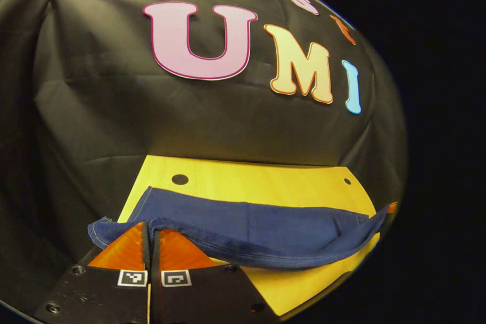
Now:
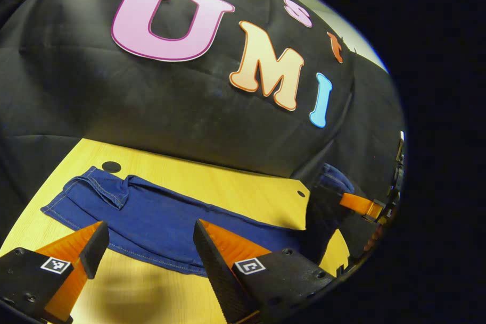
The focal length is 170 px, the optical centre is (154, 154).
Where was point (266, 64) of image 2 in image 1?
[298, 64]
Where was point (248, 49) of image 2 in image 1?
[280, 53]
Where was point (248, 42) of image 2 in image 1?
[278, 45]
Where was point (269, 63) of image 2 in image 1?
[301, 62]
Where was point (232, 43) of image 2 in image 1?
[263, 49]
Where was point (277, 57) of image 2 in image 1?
[306, 54]
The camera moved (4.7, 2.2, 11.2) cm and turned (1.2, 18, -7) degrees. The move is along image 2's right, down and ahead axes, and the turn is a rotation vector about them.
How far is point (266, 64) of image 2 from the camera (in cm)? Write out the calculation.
In image 1: (298, 64)
Lens distortion: too large to triangulate
Depth ≈ 36.0 cm
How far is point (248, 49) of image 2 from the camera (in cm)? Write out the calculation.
In image 1: (280, 53)
Lens distortion: too large to triangulate
Depth ≈ 33.6 cm
